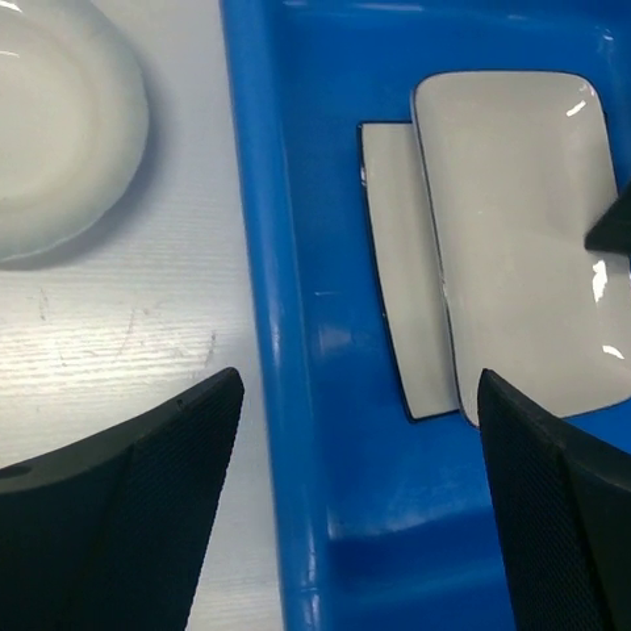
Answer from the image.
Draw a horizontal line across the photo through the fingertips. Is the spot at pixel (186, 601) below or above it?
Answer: below
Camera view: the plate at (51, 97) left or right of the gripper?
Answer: left
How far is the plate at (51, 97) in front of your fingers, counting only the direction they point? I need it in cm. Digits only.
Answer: 22.9
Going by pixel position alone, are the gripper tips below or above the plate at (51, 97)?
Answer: below
